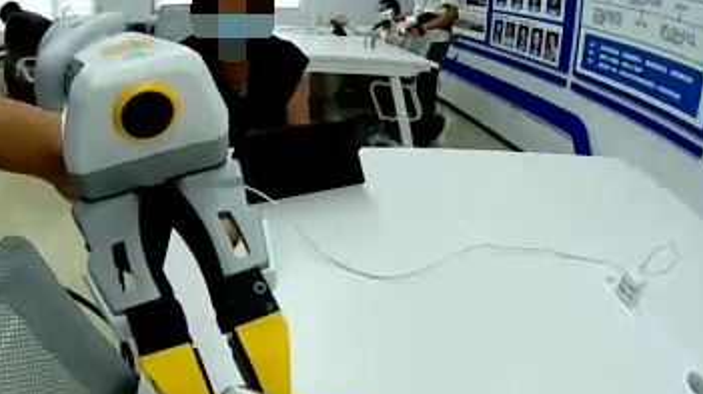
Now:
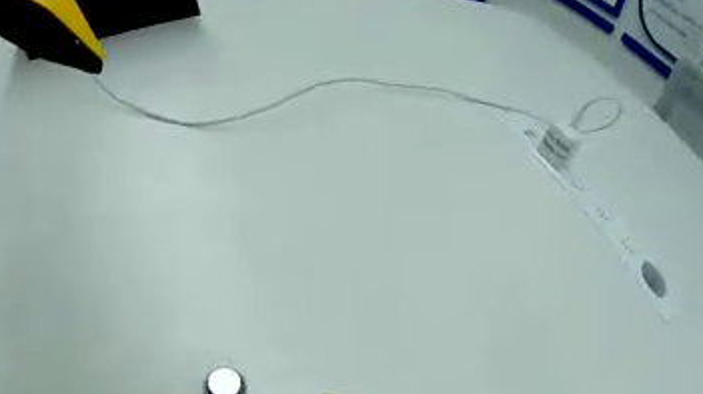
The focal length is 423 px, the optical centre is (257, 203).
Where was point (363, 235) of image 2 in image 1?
[487, 356]
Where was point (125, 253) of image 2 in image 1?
[339, 360]
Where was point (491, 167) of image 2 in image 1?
[576, 309]
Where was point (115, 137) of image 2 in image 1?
[320, 281]
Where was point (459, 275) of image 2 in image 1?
[547, 382]
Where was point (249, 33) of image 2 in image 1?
[403, 202]
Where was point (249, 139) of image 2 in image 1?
[413, 290]
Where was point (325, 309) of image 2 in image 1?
out of view
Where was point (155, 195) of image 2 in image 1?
[355, 324]
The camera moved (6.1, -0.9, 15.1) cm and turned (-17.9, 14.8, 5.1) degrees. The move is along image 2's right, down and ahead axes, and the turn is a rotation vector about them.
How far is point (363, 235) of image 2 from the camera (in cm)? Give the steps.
Same point in image 1: (487, 356)
Lens distortion: too large to triangulate
Depth by eye ~ 26.7 cm
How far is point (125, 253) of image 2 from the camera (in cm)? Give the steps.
Same point in image 1: (339, 360)
Lens distortion: too large to triangulate
Depth by eye ~ 23.9 cm
